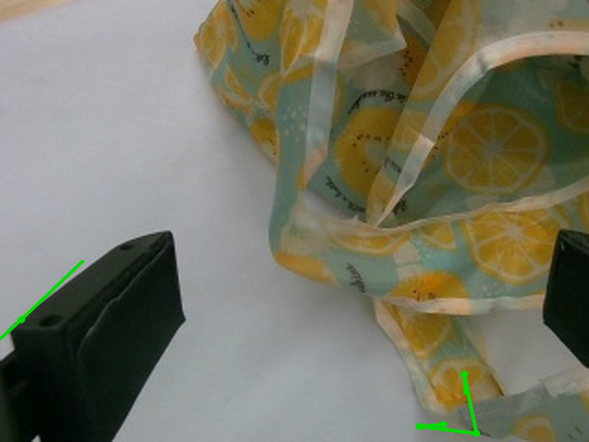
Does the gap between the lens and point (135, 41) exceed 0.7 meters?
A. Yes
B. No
B
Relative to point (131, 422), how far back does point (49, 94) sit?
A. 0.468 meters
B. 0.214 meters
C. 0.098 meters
C
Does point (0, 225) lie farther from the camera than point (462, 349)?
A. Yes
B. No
A
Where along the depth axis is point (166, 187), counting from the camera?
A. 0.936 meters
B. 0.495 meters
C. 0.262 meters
C
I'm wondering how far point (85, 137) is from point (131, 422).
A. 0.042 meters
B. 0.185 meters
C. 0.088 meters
B
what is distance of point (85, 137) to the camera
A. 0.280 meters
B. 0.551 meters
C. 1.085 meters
A
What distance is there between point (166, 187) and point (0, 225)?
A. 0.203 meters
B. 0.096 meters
B
